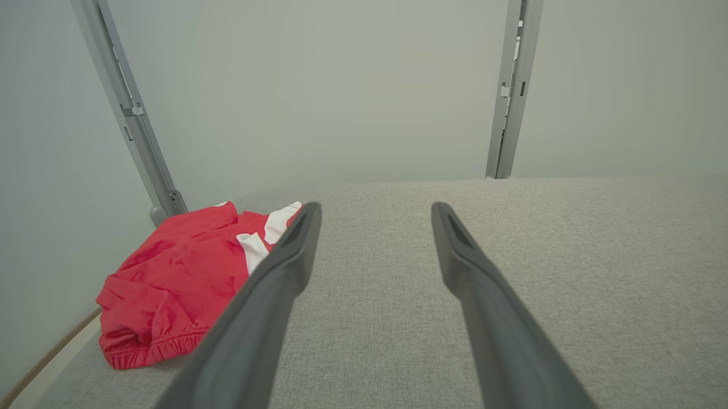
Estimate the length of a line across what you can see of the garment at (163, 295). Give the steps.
Real size ~ 24.3 cm
Edge pixels: (111, 364), (234, 205)
Apparent size = sqrt((234 - 111)**2 + (364 - 205)**2) = 201 px
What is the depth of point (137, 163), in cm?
69.8
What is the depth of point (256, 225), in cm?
38.6
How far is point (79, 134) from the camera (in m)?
0.55
